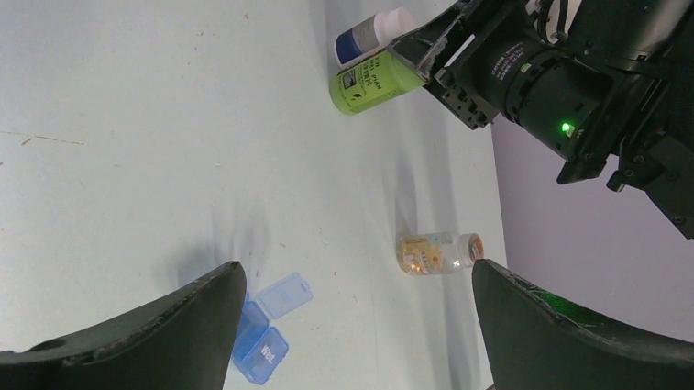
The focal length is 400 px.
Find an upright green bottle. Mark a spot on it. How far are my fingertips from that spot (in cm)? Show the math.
Where the fingertips would meet: at (357, 271), depth ≈ 14.9 cm
Upright green bottle: at (374, 83), depth ≈ 38.6 cm
Ahead = object depth - fingertip depth = 38.6 - 14.9 = 23.7 cm
Right of the fingertips ≈ 1.4 cm
Down from the fingertips ≈ -15.3 cm
Total distance = sqrt(ahead^2 + right^2 + down^2) = sqrt(23.7^2 + 1.4^2 + (-15.3)^2) = 28.2 cm
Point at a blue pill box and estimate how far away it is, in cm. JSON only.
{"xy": [268, 330], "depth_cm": 31.0}
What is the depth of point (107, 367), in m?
0.067
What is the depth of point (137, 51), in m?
0.280
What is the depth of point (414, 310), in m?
0.511
